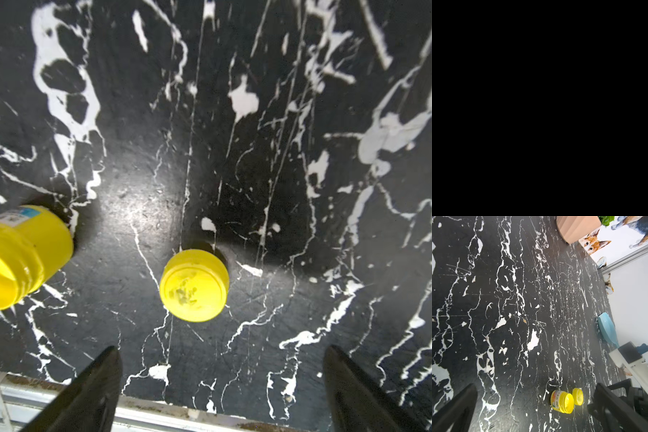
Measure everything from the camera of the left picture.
hand lateral shift for the paint jar located at (4, 257)	0.08 m left.
the paint jar located at (4, 257) range from camera	0.09 m.
